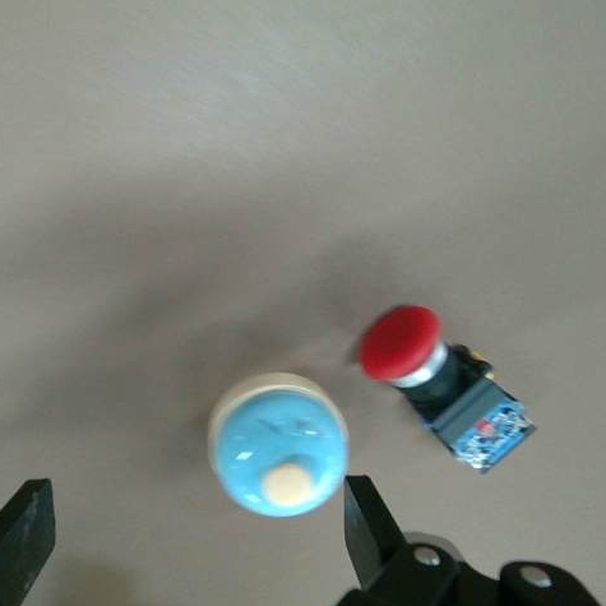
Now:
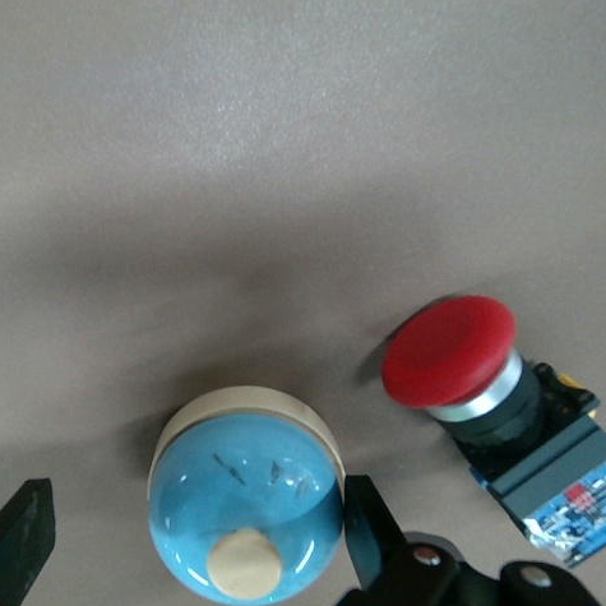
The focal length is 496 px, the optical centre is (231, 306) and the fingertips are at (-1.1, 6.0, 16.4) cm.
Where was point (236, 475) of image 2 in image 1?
[274, 430]
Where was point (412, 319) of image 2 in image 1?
[375, 322]
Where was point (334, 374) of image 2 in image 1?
[327, 361]
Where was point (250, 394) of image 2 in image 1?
[274, 378]
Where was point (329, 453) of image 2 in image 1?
[331, 412]
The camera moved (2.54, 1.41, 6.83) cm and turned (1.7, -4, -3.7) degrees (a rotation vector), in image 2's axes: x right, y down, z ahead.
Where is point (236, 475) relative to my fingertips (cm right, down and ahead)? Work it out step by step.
In image 1: (274, 430)
Lens distortion: small
Without the rotation = (274, 430) rotated by (-1.7, 4, 3.7) degrees = (301, 451)
Parallax in x = 301 - 236 = 65 px
Pixels from centre = 301 - 231 = 70 px
Depth = (focal length * move right - pixels from centre * move ahead) / parallax = (496 * 2.54 - 70 * 6.83) / 65 = (1259.84 - 478.1) / 65 = 781.74 / 65 = 12.0 cm
Right of the camera = (x - centre x) * depth / focal length = (236 - 231) * 12.0 / 496 = 0.1 cm
Down from the camera = (y - centre y) * depth / focal length = (475 - 306) * 12.0 / 496 = 4.1 cm
Offset = (right, down, depth) - fingertips = (0.1, 4.1, 12.0) - (-1.1, 6.0, 16.4) = (1.2, -1.9, -4.4) cm
Between the fingers? no
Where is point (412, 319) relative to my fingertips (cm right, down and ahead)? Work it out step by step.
In image 1: (375, 322)
Lens distortion: small
Without the rotation = (375, 322) rotated by (-1.7, 4, 3.7) degrees = (412, 348)
Parallax in y = 348 - 319 = 29 px
Pixels from centre = 348 - 306 = 42 px
Depth = (focal length * move down - pixels from centre * move ahead) / parallax = (496 * 1.41 - 42 * 6.83) / 29 = (699.36 - 286.86) / 29 = 412.5 / 29 = 14.2 cm
Right of the camera = (x - centre x) * depth / focal length = (412 - 231) * 14.2 / 496 = 5.2 cm
Down from the camera = (y - centre y) * depth / focal length = (319 - 306) * 14.2 / 496 = 0.4 cm
Offset = (right, down, depth) - fingertips = (5.2, 0.4, 14.2) - (-1.1, 6.0, 16.4) = (6.3, -5.6, -2.2) cm
Between the fingers? no
